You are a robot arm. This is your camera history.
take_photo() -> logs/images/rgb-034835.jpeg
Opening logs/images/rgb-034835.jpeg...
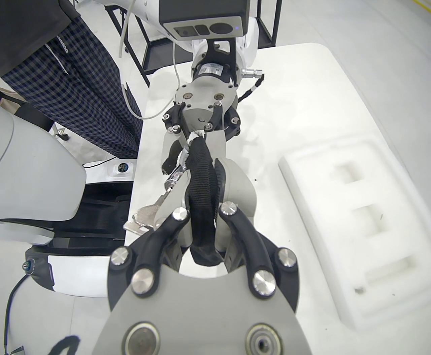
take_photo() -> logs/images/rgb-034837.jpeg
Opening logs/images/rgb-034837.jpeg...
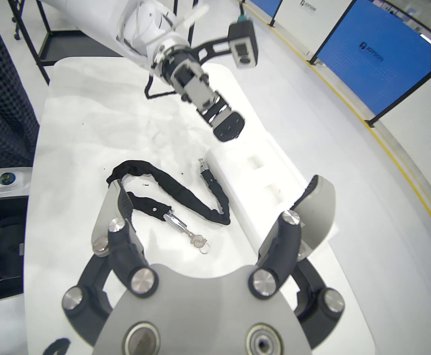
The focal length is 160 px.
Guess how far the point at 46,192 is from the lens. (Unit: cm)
Close to 28.7 centimeters.
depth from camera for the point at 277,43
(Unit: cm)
Its depth is about 271.0 centimeters.
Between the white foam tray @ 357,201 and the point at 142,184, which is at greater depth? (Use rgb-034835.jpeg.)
The farther one is the point at 142,184.
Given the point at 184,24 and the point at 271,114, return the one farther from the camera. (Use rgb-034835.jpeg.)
The more distant is the point at 271,114.
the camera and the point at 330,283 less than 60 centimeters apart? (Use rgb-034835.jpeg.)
Yes.
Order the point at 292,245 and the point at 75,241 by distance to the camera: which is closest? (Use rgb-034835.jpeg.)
The point at 292,245 is in front.
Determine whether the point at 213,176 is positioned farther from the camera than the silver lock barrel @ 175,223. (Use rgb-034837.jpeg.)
Yes.
